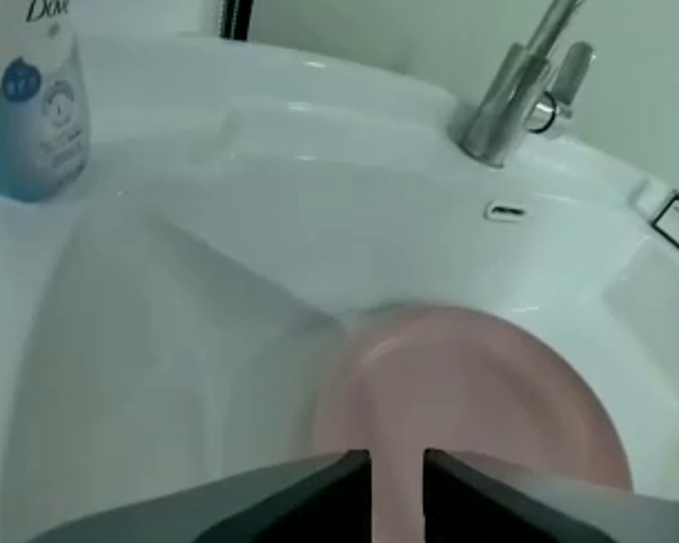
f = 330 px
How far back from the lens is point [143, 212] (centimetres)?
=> 18 centimetres
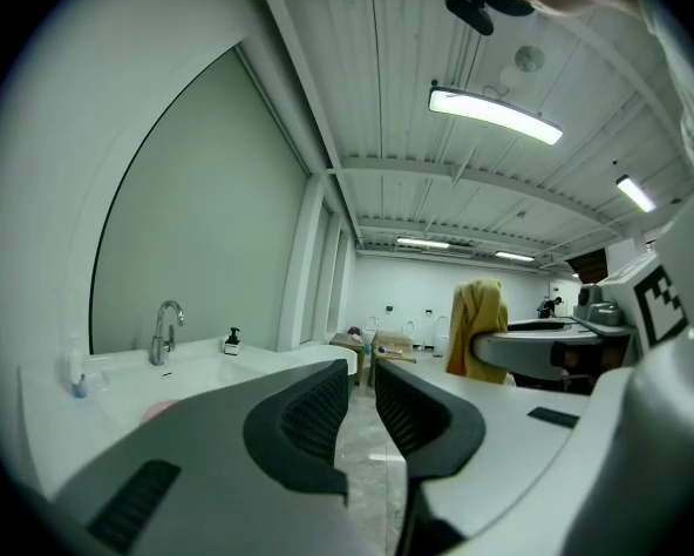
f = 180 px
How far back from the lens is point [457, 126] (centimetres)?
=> 126 centimetres
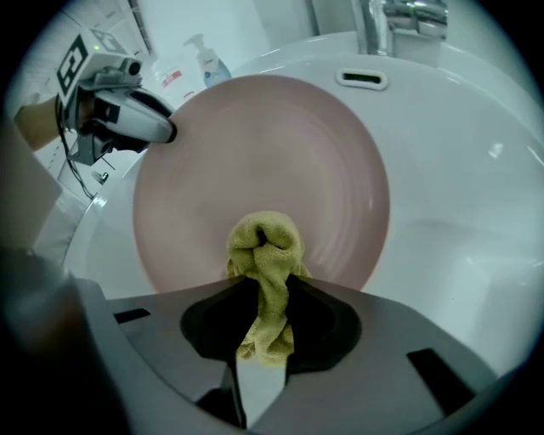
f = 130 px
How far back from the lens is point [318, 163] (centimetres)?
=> 12 centimetres
